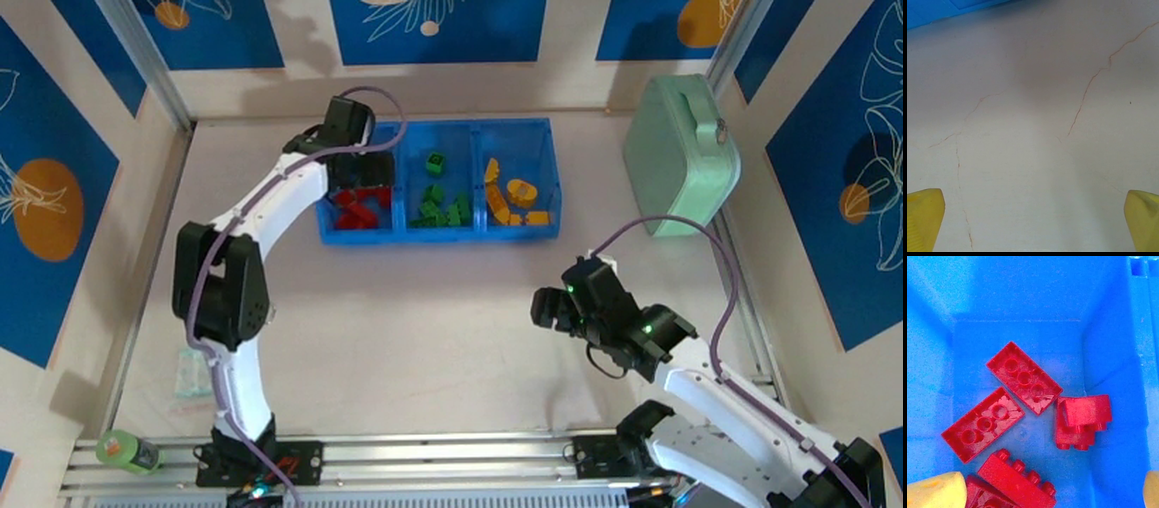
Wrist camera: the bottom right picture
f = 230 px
The red legos at (1024, 377) is roughly 3.2 cm across.
The z-distance from the camera to the red legos at (1024, 377) is 20.7 cm.
The real-world length of the red legos at (1024, 377) comes to approximately 6.4 cm.
